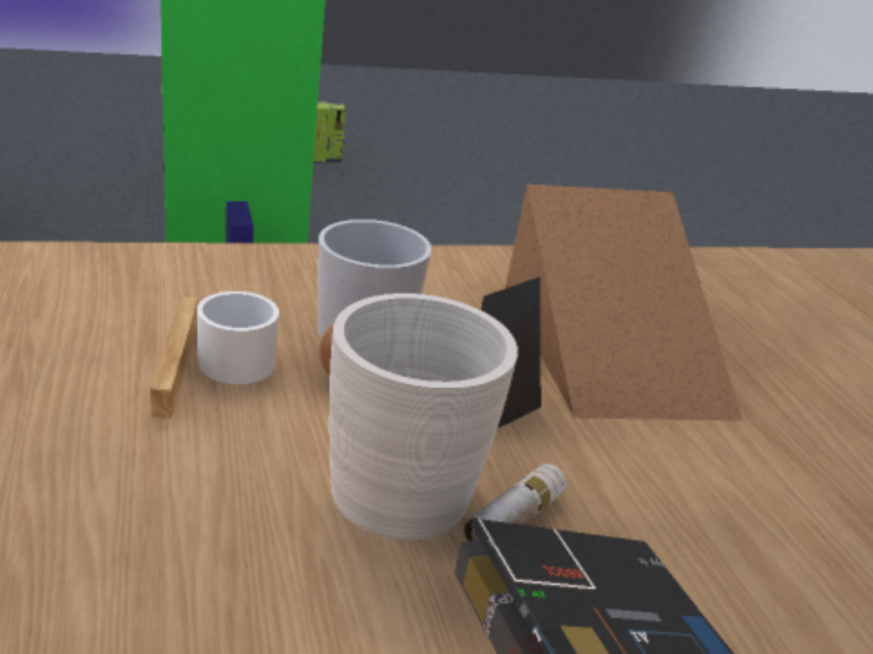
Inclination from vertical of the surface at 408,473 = 5 degrees
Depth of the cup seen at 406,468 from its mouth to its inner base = 90 mm
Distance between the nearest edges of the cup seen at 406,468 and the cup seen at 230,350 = 84 mm
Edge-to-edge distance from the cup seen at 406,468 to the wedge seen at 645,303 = 100 mm
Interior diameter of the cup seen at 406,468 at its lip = 75 mm
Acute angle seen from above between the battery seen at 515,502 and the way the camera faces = 34 degrees
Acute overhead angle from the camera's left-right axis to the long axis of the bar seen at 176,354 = 85 degrees
